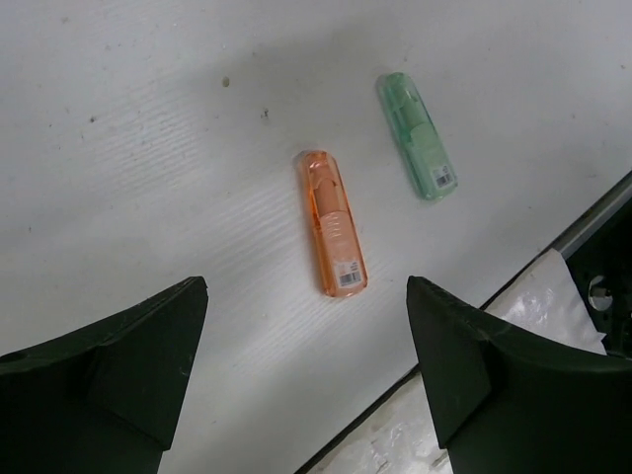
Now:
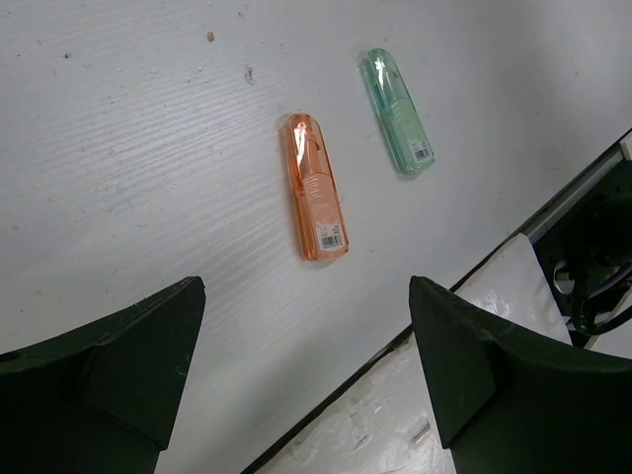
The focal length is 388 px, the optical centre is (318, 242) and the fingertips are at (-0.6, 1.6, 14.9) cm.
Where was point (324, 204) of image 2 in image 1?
[342, 242]
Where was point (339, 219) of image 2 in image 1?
[357, 256]
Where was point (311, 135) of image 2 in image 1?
[328, 173]
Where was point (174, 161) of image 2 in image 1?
[187, 200]
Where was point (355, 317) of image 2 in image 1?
[374, 347]
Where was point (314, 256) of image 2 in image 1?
[332, 293]
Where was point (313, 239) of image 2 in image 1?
[331, 277]
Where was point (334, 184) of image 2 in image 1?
[351, 219]
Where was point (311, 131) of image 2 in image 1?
[328, 169]
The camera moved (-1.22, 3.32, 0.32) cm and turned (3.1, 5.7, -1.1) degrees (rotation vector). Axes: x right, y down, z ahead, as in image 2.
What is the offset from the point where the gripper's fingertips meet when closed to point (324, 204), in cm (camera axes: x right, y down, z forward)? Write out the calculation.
Match in image 1: (342, 242)
Lens distortion: small
Without the rotation = (342, 242) rotated by (-3.1, -5.7, 1.1) degrees = (303, 263)
Parallax in y = 263 - 204 = 59 px
Pixels from centre = 263 - 242 = 21 px
Depth = (focal length * move down - pixels from centre * move ahead) / parallax = (388 * 3.32 - 21 * 0.32) / 59 = (1288.16 - 6.72) / 59 = 1281.44 / 59 = 21.7 cm
Right of the camera = (x - centre x) * depth / focal length = (324 - 318) * 21.7 / 388 = 0.3 cm
Down from the camera = (y - centre y) * depth / focal length = (204 - 242) * 21.7 / 388 = -2.1 cm
Offset = (right, down, depth) - fingertips = (0.3, -2.1, 21.7) - (-0.6, 1.6, 14.9) = (0.9, -3.7, 6.8) cm
Would the fingertips close on that exact spot? no
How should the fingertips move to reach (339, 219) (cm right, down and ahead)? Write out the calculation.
Match in image 1: (357, 256)
Lens distortion: small
Without the rotation = (357, 256) rotated by (-3.1, -5.7, 1.1) degrees = (318, 277)
Parallax in y = 277 - 219 = 58 px
Pixels from centre = 277 - 242 = 35 px
Depth = (focal length * move down - pixels from centre * move ahead) / parallax = (388 * 3.32 - 35 * 0.32) / 58 = (1288.16 - 11.2) / 58 = 1276.96 / 58 = 22.0 cm
Right of the camera = (x - centre x) * depth / focal length = (339 - 318) * 22.0 / 388 = 1.2 cm
Down from the camera = (y - centre y) * depth / focal length = (219 - 242) * 22.0 / 388 = -1.3 cm
Offset = (right, down, depth) - fingertips = (1.2, -1.3, 22.0) - (-0.6, 1.6, 14.9) = (1.8, -2.9, 7.1) cm
Would the fingertips close on that exact spot? no
